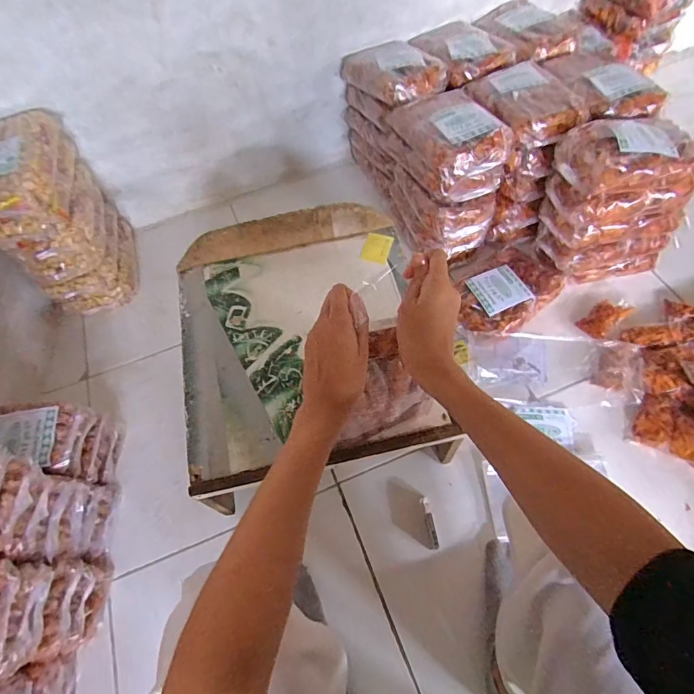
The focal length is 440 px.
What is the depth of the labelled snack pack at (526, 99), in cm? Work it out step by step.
Edges: (487, 75), (555, 142)
True span ≈ 19.0 cm
Span in the image = sqrt((555 - 487)^2 + (142 - 75)^2) = 95 px
Distance from the camera = focal length * true span / span in the image = 440 * 19.0 / 95 = 88.0 cm
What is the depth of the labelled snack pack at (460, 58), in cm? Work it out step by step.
Edges: (409, 41), (515, 61)
True span ≈ 24.9 cm
Span in the image = sqrt((515 - 409)^2 + (61 - 41)^2) = 108 px
Distance from the camera = focal length * true span / span in the image = 440 * 24.9 / 108 = 101.4 cm
